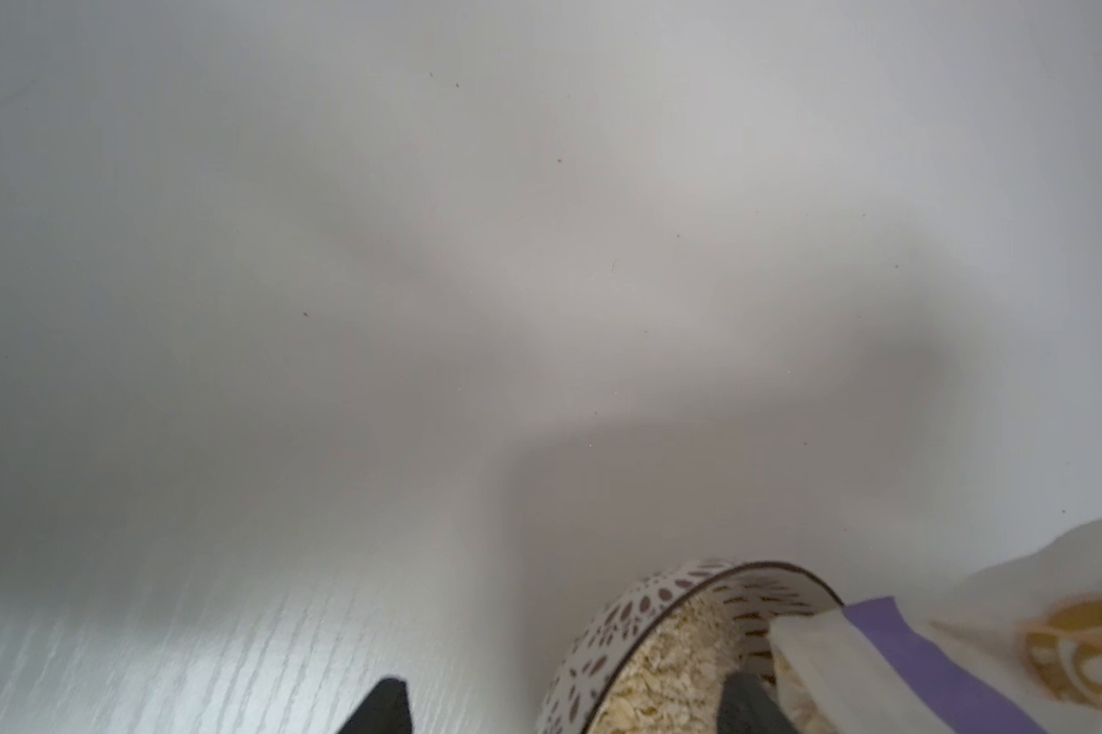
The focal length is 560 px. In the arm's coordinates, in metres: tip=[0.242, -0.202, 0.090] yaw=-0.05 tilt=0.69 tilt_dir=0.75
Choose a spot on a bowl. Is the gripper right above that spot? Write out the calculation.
Bowl: at (608, 646)
Where the gripper would land: (439, 559)
Offset right in the picture: about 0.028 m
Offset up in the picture: about -0.012 m
Picture right, in the arm's axes = (cos(yaw), sin(yaw)) = (cos(-0.05), sin(-0.05)) = (0.999, -0.050)
Picture up, in the arm's axes = (-sin(yaw), cos(yaw)) = (0.050, 0.999)
Move = offset right * picture right + offset up * picture up = 0.028 * (0.999, -0.050) + (-0.012) * (0.050, 0.999) = (0.027, -0.013) m
Goal = tip + move = (0.242, -0.202) + (0.027, -0.013) = (0.269, -0.215) m
Distance to move = sqrt(0.027^2 + (-0.013)^2) = 0.030 m
Lined up (within 0.02 m)? 0.030 >= 0.02, so no
